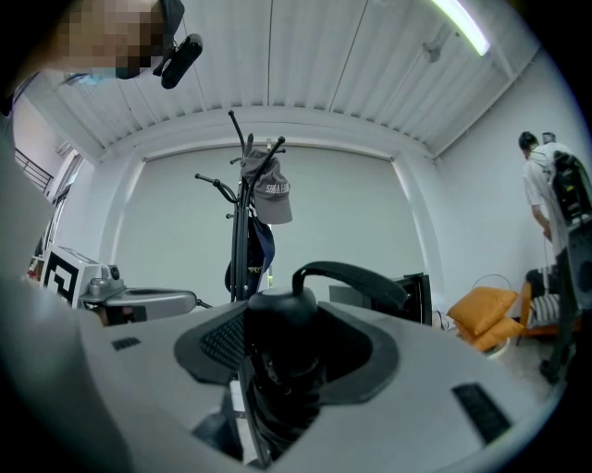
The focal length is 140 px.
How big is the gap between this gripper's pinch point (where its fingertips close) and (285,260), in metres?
1.019

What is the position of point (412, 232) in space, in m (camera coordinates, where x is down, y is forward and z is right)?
(-0.048, 1.370, 1.485)

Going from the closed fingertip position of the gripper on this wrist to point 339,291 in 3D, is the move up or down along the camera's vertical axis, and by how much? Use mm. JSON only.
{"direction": "down", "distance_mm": 247}

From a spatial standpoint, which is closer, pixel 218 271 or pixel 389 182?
pixel 218 271

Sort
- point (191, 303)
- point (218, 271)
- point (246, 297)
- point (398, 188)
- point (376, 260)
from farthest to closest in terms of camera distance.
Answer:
point (398, 188)
point (376, 260)
point (218, 271)
point (246, 297)
point (191, 303)

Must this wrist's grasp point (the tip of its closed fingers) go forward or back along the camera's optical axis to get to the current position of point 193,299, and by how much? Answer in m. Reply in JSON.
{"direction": "forward", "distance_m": 0.036}

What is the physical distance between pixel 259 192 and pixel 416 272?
1797mm

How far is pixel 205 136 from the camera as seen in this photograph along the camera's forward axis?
4.234 feet

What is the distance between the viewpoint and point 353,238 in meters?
1.246

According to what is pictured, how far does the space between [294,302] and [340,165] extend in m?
1.794

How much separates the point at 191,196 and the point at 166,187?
1.312 feet

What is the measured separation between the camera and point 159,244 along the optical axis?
3.336 feet

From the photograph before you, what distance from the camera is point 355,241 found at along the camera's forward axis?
48.80 inches

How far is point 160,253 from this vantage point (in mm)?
997

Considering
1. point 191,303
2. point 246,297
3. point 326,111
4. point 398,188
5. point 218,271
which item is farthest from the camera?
point 398,188

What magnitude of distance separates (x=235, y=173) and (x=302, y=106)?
116.9 cm

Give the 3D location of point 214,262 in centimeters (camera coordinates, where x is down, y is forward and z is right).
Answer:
(21.7, 105.1, -60.9)

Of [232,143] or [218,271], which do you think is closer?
[218,271]

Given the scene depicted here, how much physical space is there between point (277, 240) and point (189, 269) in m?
0.781

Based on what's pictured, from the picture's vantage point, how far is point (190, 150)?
1.339m

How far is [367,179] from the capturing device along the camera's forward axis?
1.511 metres

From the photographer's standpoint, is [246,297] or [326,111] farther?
[326,111]

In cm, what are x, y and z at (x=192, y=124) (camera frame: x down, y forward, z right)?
(-130.9, 117.1, -111.9)

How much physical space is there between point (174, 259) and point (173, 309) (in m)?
1.243

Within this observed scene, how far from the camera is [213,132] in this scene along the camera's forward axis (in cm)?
128.6

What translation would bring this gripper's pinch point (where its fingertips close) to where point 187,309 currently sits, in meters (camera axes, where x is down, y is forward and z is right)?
(0.034, 0.025, -0.112)

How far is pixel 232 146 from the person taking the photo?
1.432 m
